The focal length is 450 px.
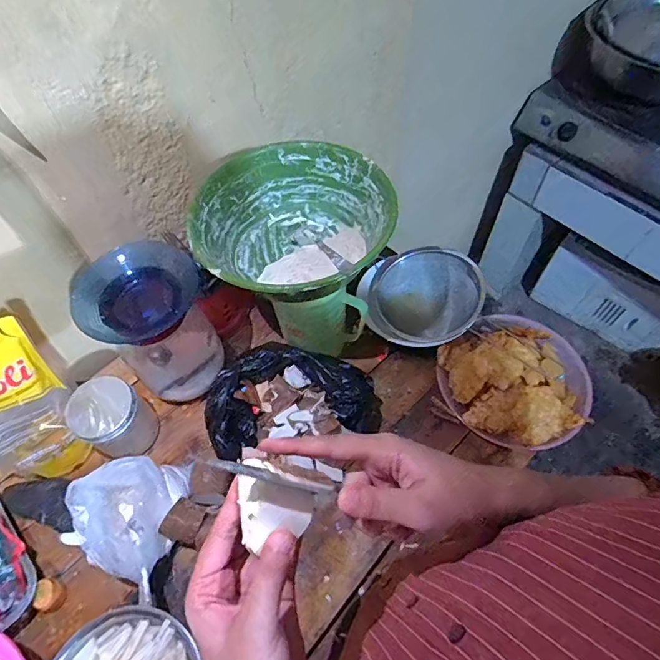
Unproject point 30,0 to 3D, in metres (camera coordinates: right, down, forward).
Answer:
(-0.285, -0.313, 0.427)

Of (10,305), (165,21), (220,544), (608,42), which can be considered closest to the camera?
(220,544)

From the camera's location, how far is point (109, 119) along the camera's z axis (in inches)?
21.22

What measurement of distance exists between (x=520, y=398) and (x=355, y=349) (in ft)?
0.849

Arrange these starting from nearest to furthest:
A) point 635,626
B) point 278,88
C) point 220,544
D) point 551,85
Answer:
point 220,544
point 635,626
point 278,88
point 551,85

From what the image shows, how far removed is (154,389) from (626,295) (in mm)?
1510

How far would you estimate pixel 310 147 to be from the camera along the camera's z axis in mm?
596

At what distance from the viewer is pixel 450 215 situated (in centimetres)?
170.6

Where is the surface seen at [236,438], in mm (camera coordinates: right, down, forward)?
(-125, 145, 600)

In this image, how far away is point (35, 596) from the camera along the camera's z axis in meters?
0.560

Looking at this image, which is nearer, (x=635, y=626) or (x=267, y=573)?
(x=267, y=573)

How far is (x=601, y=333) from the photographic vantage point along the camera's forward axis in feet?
5.404

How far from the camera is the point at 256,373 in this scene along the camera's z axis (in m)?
0.638

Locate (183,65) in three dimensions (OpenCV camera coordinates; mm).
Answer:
(-182, -328, 558)

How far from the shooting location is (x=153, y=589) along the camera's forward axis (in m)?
0.524

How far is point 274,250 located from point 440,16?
1.219m

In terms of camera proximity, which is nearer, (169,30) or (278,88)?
(169,30)

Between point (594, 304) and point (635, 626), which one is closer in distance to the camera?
point (635, 626)

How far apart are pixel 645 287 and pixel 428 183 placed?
0.800m

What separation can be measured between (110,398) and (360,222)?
1.370 ft

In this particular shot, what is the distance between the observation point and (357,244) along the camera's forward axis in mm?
585

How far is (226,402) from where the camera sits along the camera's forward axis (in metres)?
0.594

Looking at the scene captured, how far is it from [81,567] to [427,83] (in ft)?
5.086
